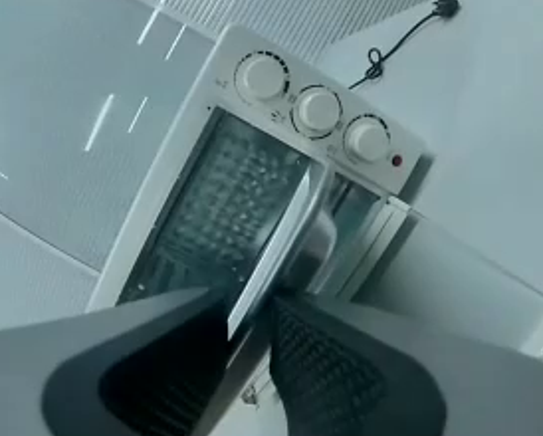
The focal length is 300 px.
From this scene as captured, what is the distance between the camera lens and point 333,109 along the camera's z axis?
0.258 m

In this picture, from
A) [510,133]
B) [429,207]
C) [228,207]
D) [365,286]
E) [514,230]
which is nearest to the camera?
[514,230]

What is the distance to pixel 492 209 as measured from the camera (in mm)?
233

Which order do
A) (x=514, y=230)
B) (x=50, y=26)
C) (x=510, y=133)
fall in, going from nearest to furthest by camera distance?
(x=514, y=230) → (x=510, y=133) → (x=50, y=26)

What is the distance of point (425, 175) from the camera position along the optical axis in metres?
0.325

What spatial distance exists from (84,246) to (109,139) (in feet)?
1.588

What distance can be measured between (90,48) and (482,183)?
46.18 inches

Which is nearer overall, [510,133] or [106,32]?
[510,133]

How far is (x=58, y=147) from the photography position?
966 millimetres

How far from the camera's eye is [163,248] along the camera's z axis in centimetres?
56.7

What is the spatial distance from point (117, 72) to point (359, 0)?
94.1cm

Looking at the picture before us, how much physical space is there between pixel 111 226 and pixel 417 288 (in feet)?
3.766

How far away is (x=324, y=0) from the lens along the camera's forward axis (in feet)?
2.895

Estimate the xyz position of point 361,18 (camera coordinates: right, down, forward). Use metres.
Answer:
(0.352, -0.723, 0.927)

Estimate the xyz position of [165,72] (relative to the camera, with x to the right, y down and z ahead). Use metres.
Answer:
(-0.373, -0.498, 0.914)

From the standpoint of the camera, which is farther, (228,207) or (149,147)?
(149,147)

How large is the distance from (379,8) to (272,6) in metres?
0.423

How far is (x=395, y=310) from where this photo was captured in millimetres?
293

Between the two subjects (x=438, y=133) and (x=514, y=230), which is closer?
(x=514, y=230)

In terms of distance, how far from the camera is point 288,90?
259 mm

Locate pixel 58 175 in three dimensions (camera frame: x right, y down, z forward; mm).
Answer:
(-836, -132, 1010)

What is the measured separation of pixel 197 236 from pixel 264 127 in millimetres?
349

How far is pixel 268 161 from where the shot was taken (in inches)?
21.20
